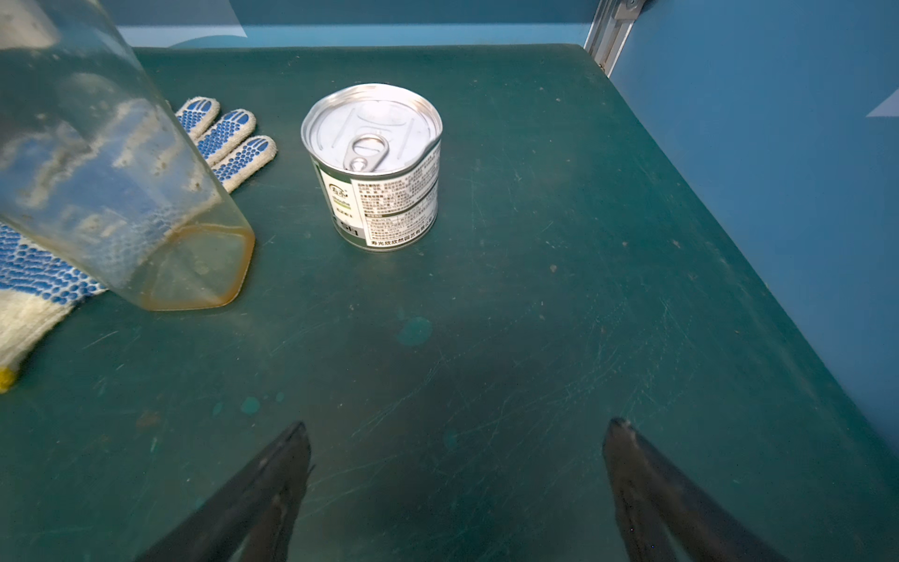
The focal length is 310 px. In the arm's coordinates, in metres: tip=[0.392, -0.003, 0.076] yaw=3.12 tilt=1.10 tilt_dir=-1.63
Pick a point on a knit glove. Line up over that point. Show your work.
Knit glove: pixel (235, 162)
Spot straight below the gripper: (440, 466)
Offset right in the image ≈ -0.157 m
Offset up in the image ≈ 0.177 m
Image right, in the arm's axes = (cos(yaw), sin(yaw)) = (cos(3.12), sin(3.12)) = (-1.000, 0.022)
Image up, in the arm's axes = (-sin(yaw), cos(yaw)) = (-0.022, -1.000)
Move = offset right * image right + offset up * image up = -0.157 * (-1.000, 0.022) + 0.177 * (-0.022, -1.000) = (0.153, -0.180) m
Target = tip + move = (0.392, -0.003) + (0.153, -0.180) = (0.545, -0.183) m
Length of the move = sqrt(0.153^2 + (-0.180)^2) = 0.236 m
Already lined up (within 0.02 m)? 0.236 >= 0.02, so no
